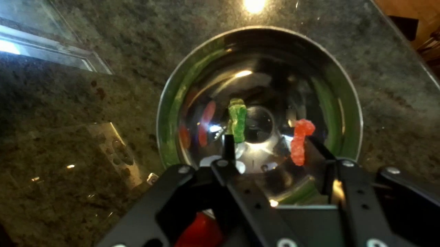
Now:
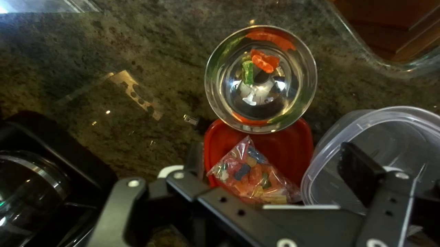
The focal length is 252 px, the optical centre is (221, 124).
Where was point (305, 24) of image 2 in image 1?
[360, 55]
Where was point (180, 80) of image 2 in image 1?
[156, 117]
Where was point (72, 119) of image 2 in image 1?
out of view
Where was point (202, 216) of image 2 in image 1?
on the gripper
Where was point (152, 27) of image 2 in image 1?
[131, 36]
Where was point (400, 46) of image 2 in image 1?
out of view
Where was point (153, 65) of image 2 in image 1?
[121, 90]
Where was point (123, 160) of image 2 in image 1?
[40, 238]
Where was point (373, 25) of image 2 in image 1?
hidden
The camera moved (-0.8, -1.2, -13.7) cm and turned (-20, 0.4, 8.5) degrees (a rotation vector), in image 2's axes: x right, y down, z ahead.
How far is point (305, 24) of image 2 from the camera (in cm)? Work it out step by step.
Match in image 1: (360, 55)
Lens distortion: small
Corrected for the turn = (360, 55) rotated by (20, -0.4, -8.5) degrees = (364, -80)
Shift in y = -80 - 24 = -104 px
Pixels from centre = -80 - 124 = -204 px
Depth = (focal length * move down - pixels from centre * move ahead) / shift = (252 * (-1.2) - (-204) * (-13.7)) / (-104) = (-302.4 - 2794.8) / (-104) = -3097.2 / (-104) = 29.8 cm
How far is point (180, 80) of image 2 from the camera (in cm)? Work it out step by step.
Match in image 1: (156, 117)
Lens distortion: small
Corrected for the turn = (156, 117) rotated by (20, -0.4, -8.5) degrees = (142, 36)
Shift in y = 36 - 80 = -44 px
Pixels from centre = 36 - 124 = -88 px
Depth = (focal length * move down - pixels from centre * move ahead) / shift = (252 * (-1.2) - (-88) * (-13.7)) / (-44) = (-302.4 - 1205.6) / (-44) = -1508 / (-44) = 34.3 cm
